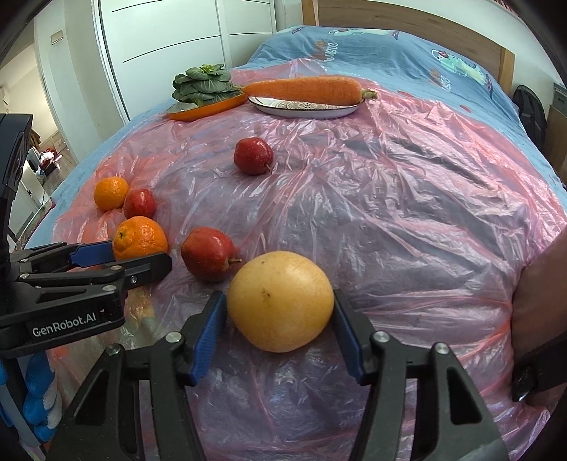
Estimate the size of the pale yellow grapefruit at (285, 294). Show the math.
Real span ≈ 4.8 cm
Edge pixels: (244, 336), (316, 264)
Span in the image = √((316 − 244)² + (336 − 264)²) = 102 px
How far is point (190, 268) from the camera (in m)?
0.124
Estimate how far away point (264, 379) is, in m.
0.089
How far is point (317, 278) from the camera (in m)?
0.096
